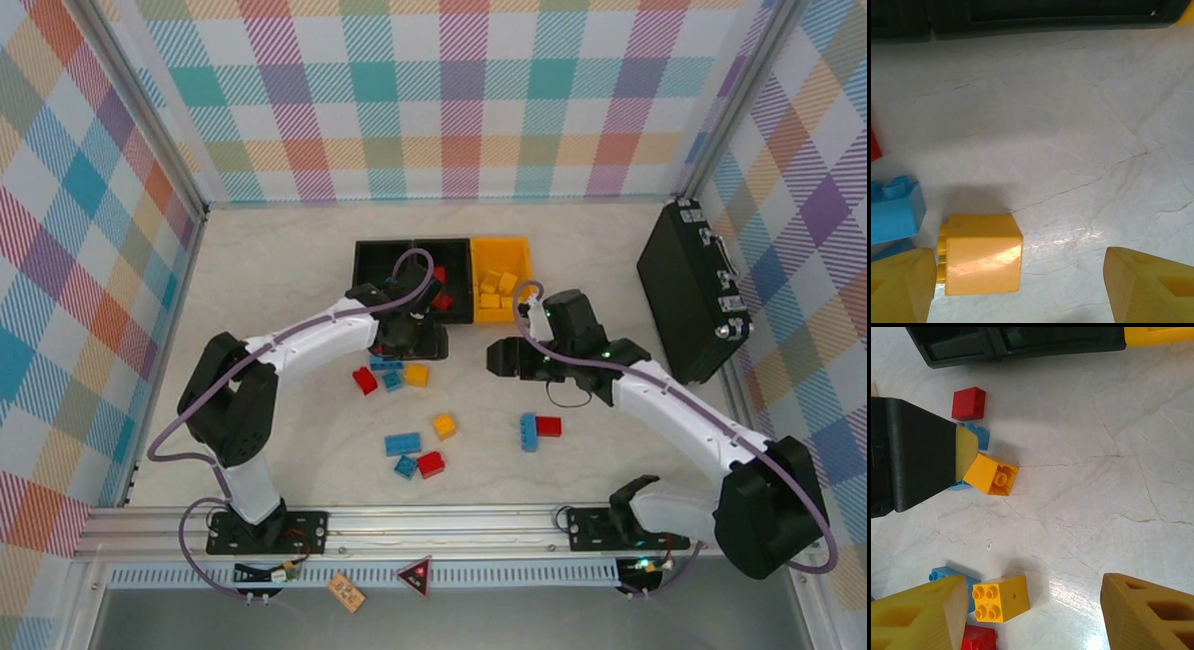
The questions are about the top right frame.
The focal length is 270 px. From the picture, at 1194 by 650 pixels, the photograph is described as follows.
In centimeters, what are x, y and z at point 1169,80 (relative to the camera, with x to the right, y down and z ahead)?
(9.0, -5.3, 17.8)

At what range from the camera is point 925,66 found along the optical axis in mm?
138

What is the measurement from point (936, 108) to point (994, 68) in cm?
4.0

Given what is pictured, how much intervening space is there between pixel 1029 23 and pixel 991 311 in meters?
0.172

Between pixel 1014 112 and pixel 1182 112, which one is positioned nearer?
pixel 1014 112

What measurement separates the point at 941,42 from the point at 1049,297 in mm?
174

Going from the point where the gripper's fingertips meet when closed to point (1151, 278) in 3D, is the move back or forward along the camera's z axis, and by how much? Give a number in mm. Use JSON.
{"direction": "back", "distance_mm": 24}

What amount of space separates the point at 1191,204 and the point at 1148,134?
66 millimetres

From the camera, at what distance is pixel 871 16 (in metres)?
0.098

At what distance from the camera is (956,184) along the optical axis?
0.152m

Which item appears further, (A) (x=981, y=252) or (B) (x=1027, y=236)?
(B) (x=1027, y=236)

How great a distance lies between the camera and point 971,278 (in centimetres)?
13.1

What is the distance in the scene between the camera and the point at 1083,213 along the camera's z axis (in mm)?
177

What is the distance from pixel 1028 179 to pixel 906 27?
0.332 feet

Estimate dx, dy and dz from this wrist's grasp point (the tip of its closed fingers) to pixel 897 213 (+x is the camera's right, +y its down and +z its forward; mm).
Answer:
(-57, -12, 24)

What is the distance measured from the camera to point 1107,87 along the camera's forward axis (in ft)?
0.548

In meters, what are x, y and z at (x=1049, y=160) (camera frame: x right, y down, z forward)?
(0.010, -0.001, 0.165)

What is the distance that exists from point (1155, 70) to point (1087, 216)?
0.104m

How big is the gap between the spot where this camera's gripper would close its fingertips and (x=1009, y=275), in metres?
0.049

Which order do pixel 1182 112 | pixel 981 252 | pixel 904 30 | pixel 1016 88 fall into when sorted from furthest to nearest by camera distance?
pixel 1182 112
pixel 1016 88
pixel 981 252
pixel 904 30

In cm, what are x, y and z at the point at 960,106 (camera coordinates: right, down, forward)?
(-4.1, -3.1, 14.6)

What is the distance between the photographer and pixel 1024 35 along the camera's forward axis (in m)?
0.149

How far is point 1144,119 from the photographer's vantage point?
17.7 centimetres

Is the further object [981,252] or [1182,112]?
[1182,112]

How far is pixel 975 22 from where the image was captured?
0.110 metres

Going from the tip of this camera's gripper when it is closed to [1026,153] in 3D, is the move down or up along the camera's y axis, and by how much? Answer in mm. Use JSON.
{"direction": "up", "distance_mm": 40}

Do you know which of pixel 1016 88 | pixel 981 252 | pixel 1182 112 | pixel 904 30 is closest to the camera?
pixel 904 30
